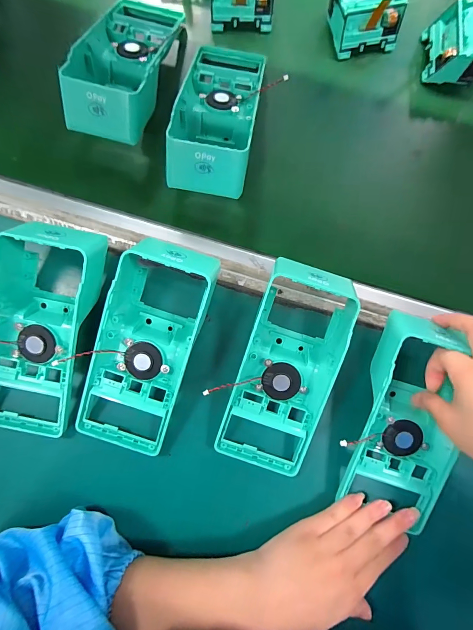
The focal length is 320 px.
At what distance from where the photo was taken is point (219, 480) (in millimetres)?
302

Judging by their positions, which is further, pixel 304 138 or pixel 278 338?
pixel 304 138

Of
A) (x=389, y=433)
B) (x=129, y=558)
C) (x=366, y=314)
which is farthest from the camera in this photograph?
(x=366, y=314)

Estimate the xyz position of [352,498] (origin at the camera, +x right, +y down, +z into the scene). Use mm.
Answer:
(103, 163, 286)

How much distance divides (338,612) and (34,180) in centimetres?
48.5

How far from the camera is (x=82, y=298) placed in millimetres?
277

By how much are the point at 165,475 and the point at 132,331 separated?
0.447 feet

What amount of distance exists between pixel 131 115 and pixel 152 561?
0.406 meters

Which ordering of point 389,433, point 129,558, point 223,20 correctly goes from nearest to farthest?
point 129,558 < point 389,433 < point 223,20

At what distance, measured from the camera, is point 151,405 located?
291 mm

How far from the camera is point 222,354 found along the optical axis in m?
0.314

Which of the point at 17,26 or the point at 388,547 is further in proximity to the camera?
the point at 17,26

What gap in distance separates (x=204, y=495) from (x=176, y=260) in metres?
0.216

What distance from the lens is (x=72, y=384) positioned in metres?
0.291

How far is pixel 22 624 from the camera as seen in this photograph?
0.203m

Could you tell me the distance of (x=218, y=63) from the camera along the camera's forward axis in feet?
1.212

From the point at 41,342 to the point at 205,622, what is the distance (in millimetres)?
257

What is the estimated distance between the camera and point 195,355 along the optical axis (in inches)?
12.63

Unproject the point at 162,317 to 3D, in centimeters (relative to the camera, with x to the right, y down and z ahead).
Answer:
(-7.3, 0.2, 31.6)

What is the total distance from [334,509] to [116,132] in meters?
0.416

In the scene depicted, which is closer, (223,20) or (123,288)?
(123,288)

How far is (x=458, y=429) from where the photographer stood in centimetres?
25.0

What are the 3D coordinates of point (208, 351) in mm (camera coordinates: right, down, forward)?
(-28, 36, 321)
